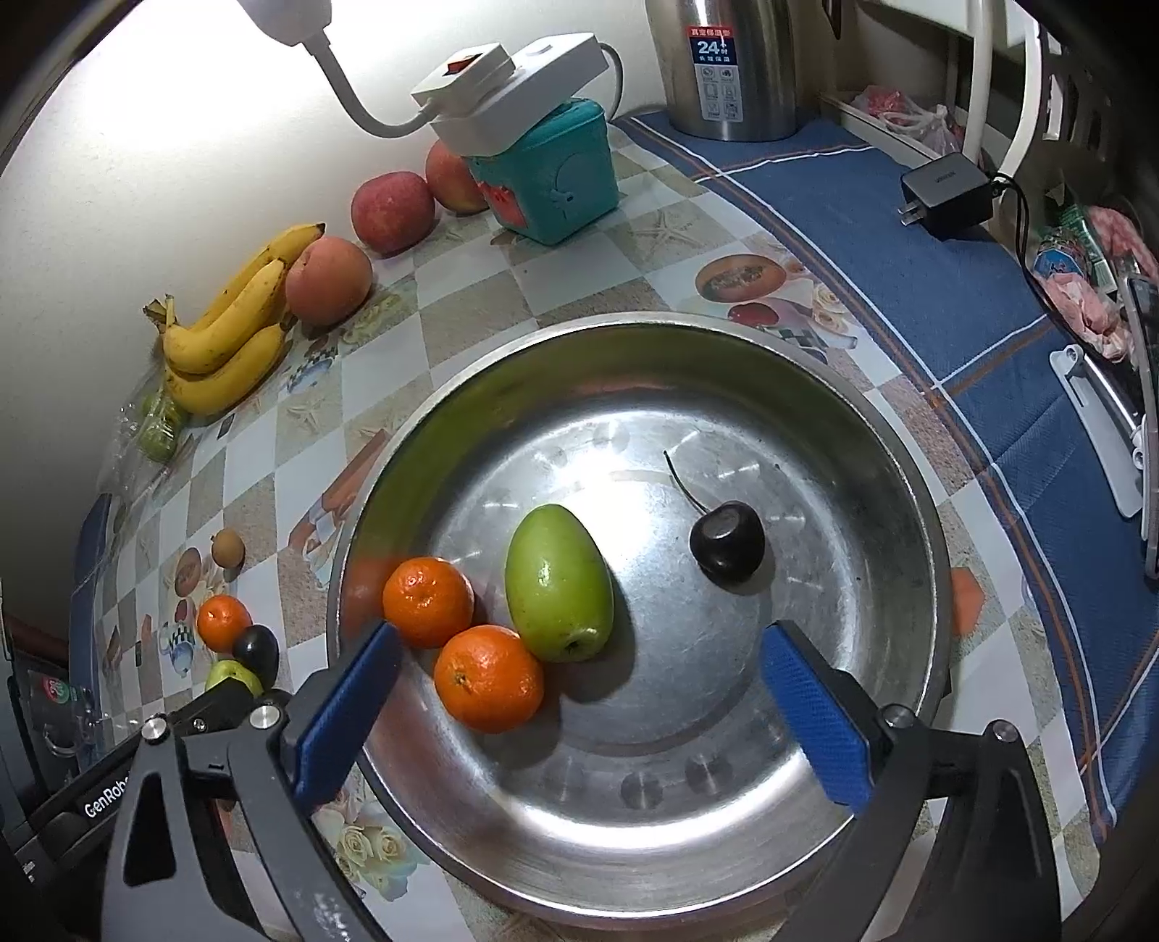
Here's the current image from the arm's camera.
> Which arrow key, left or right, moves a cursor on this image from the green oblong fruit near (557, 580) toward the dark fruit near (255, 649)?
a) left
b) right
a)
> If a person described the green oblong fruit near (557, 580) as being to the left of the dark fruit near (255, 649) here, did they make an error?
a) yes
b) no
a)
